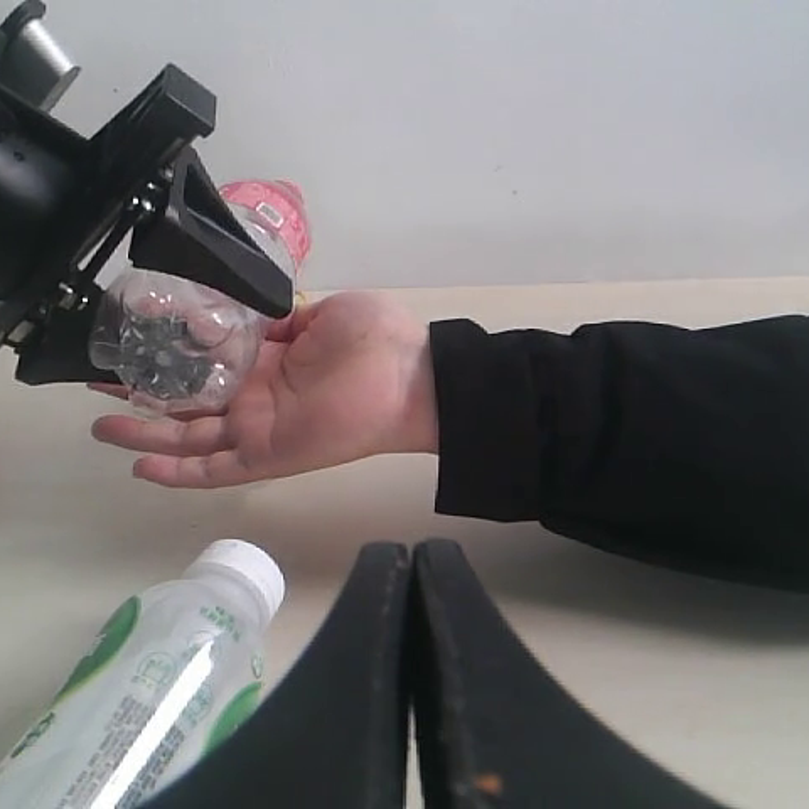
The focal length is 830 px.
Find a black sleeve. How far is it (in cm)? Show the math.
Location: (764, 450)
Endpoints: (686, 331), (686, 568)
Size in pixels = 568 - 331 = 237 px
True size: about 9.8 cm
Depth = focal length * true size / size in pixels = 830 * 9.8 / 237 = 34.3 cm
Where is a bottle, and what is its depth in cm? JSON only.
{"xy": [164, 683], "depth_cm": 26.3}
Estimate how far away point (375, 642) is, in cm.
8.8
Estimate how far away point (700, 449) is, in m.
0.32
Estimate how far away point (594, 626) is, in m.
0.38
